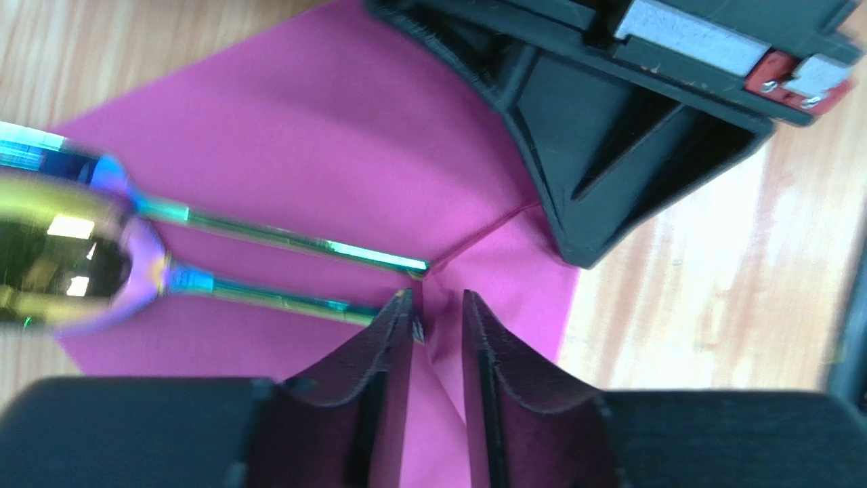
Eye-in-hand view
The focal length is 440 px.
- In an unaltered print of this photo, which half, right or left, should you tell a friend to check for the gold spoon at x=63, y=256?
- left
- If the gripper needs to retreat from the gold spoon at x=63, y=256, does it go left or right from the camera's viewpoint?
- right
